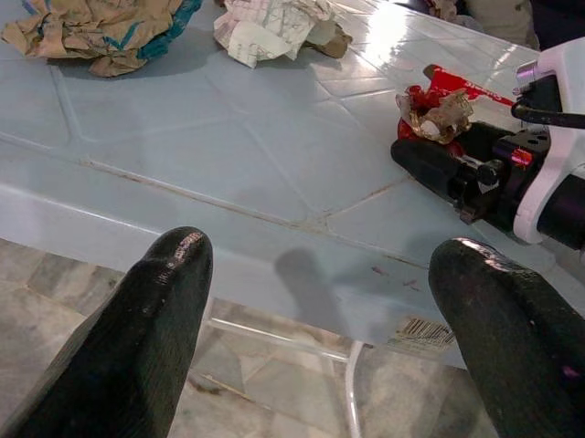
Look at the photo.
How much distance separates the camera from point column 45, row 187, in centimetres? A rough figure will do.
18 cm
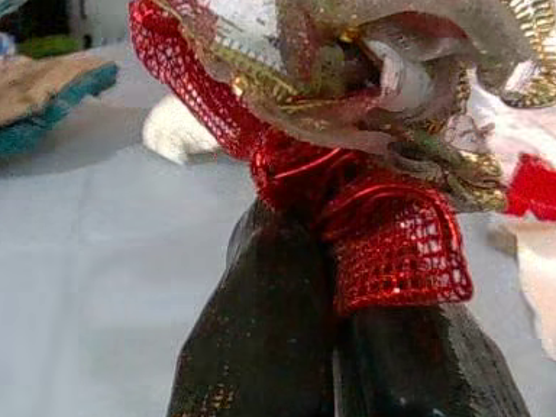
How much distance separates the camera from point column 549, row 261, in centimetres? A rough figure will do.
26 cm
